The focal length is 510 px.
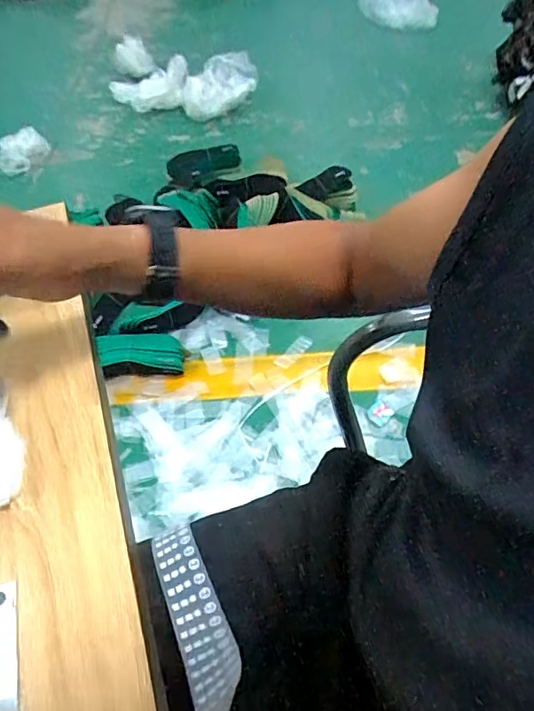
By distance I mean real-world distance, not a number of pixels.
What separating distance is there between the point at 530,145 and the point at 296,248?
18.5 centimetres

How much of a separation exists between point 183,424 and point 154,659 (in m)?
0.930

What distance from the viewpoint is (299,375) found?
4.144 ft

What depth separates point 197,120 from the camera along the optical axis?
1.744m

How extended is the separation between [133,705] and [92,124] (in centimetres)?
193.7

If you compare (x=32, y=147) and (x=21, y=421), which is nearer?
(x=21, y=421)

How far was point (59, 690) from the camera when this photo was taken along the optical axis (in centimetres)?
26.6

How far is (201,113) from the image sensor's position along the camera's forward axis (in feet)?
5.686

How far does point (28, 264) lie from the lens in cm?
31.0

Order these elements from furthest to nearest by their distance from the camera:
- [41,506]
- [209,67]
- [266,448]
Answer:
[209,67] → [266,448] → [41,506]

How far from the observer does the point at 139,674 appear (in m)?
0.268

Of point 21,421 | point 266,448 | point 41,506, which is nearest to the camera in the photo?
point 41,506

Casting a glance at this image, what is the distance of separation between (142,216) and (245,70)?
83.7 cm

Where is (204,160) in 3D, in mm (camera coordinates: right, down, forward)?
(-193, -602, 1581)

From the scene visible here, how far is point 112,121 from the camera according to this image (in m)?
1.783

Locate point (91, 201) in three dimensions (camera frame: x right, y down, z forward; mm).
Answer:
(-519, -456, 1513)

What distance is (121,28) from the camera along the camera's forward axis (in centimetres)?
187.7

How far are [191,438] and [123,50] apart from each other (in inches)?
57.61

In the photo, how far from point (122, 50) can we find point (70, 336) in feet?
5.852

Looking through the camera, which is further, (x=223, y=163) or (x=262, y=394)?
(x=223, y=163)

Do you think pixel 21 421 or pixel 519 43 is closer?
pixel 21 421

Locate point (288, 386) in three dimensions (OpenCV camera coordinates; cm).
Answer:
(5.3, 7.7, 124.2)

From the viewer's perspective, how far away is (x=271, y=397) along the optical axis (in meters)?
1.230
